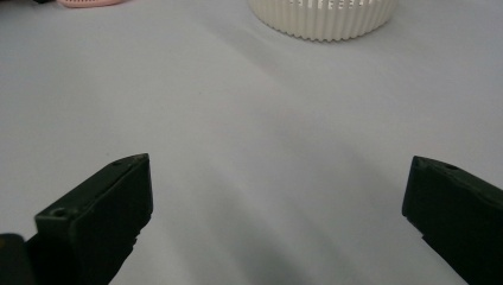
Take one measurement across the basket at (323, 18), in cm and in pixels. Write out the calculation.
Physical span: about 11.1 cm
Edges: (261, 20), (387, 20)
Span in pixels = 387 - 261 = 126 px
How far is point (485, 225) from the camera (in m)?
0.062
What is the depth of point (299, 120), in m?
0.184
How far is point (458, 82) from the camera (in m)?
0.187
